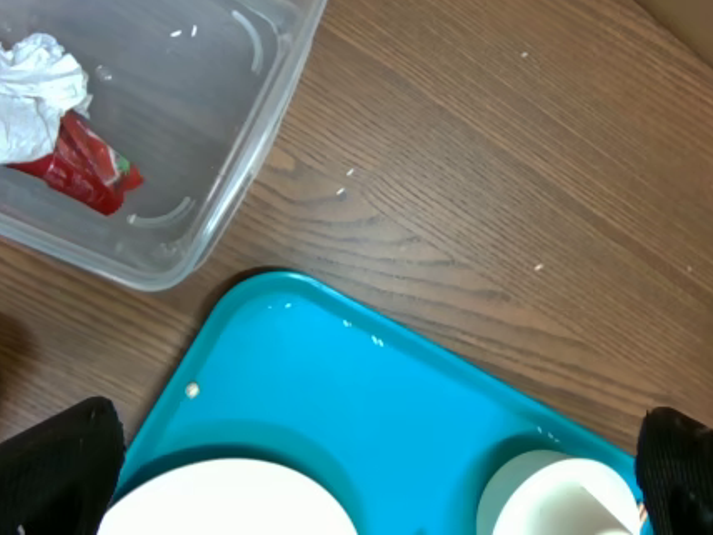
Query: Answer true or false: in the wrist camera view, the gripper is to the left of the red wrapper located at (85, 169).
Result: False
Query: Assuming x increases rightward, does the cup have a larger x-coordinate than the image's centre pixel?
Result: Yes
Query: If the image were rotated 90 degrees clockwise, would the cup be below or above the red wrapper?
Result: Below
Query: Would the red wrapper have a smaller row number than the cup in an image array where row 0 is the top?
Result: Yes
